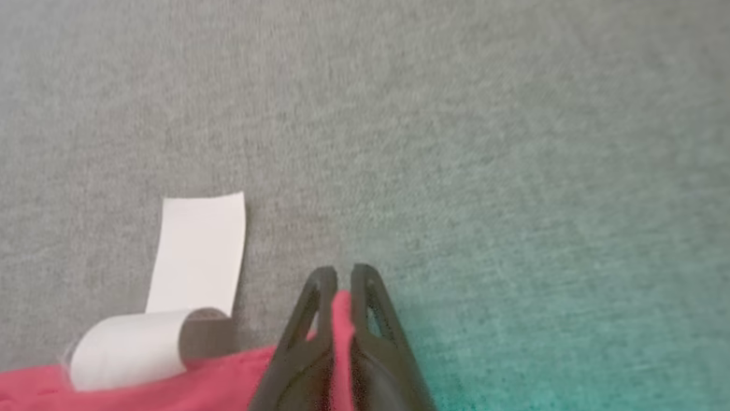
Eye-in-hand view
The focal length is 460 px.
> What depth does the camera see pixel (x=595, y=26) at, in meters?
0.130 m.
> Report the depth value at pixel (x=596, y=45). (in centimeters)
12.7 cm.
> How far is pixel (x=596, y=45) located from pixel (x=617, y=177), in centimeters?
3.9 cm.
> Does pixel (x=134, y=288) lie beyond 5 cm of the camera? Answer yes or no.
Yes.
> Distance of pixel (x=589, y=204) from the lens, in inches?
4.3 in.
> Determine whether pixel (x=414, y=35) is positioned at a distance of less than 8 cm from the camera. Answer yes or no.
No.
